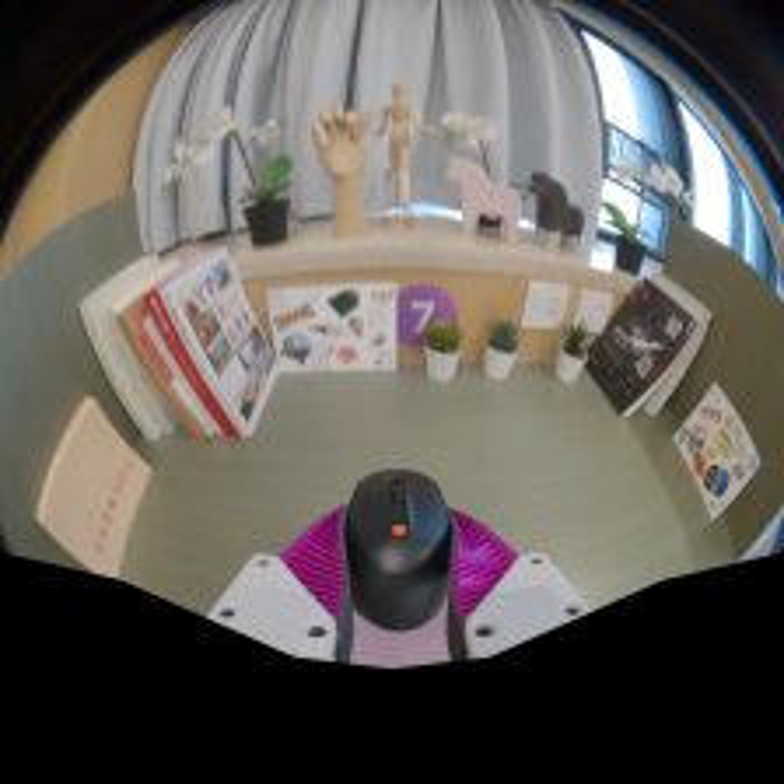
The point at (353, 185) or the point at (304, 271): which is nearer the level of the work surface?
the point at (304, 271)
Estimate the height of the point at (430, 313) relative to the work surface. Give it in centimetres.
9.6 centimeters
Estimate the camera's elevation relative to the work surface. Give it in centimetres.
32.3 centimeters
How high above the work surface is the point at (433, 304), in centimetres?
11.3 centimeters
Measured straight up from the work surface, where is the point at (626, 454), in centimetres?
0.0 centimeters
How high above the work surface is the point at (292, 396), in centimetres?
0.0 centimeters
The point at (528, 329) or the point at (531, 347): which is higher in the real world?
the point at (528, 329)
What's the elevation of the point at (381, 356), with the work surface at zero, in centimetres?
2.5 centimeters
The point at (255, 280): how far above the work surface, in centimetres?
17.1 centimeters
